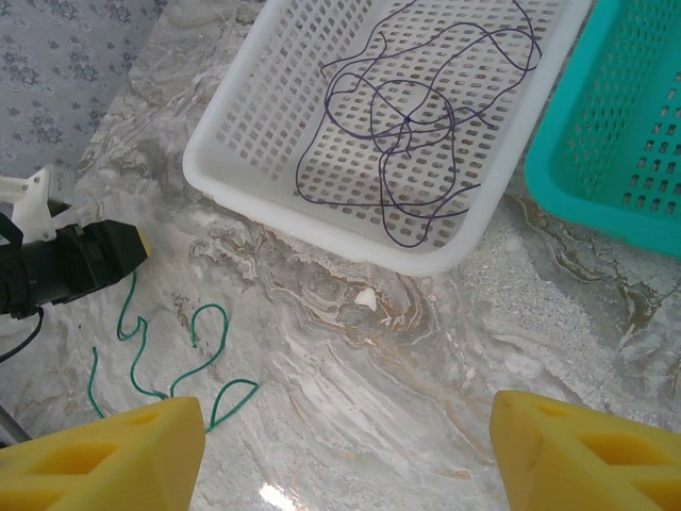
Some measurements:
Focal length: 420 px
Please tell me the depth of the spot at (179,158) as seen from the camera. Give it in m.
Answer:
0.526 m
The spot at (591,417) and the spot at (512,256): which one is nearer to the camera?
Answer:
the spot at (591,417)
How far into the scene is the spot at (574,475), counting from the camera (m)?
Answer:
0.062 m
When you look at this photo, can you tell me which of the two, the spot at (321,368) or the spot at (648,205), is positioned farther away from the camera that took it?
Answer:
the spot at (321,368)
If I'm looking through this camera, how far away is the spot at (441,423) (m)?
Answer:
0.307 m
